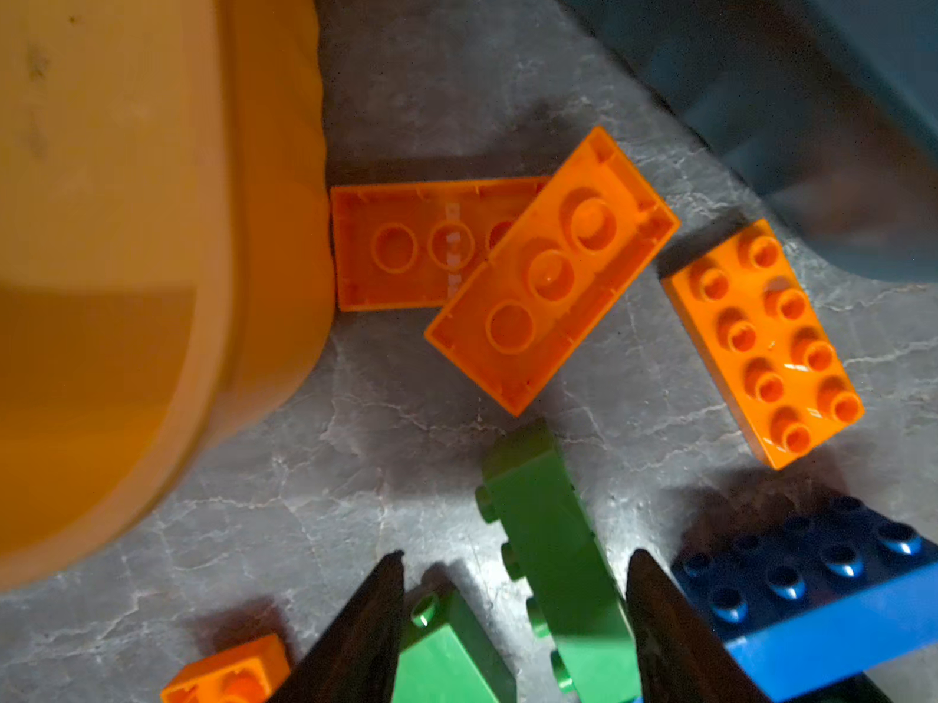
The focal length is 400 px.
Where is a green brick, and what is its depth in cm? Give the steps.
Location: (556, 535)
Endpoints: (530, 585), (604, 553)
Size in the image = sqrt((604 - 530)**2 + (585 - 553)**2) = 81 px
Physical size ~ 2.0 cm
Depth = focal length * physical size / size in the image = 400 * 2.0 / 81 = 9.9 cm
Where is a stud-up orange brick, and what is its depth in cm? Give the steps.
Location: (762, 345)
Endpoints: (711, 374), (816, 317)
Size in the image = sqrt((816 - 711)**2 + (374 - 317)**2) = 119 px
Physical size ~ 3.4 cm
Depth = focal length * physical size / size in the image = 400 * 3.4 / 119 = 11.4 cm
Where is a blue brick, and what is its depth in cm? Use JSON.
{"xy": [823, 609], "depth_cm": 10.0}
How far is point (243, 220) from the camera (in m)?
0.062
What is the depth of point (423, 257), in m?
0.114
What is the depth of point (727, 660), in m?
0.063
